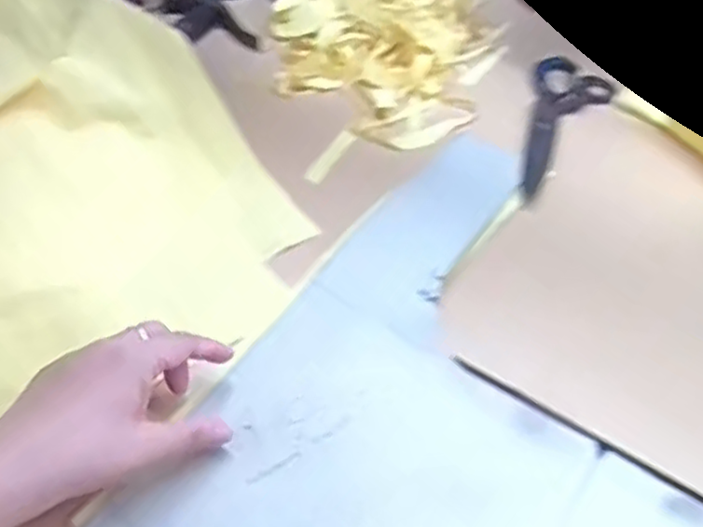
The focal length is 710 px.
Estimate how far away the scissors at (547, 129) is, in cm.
66.0
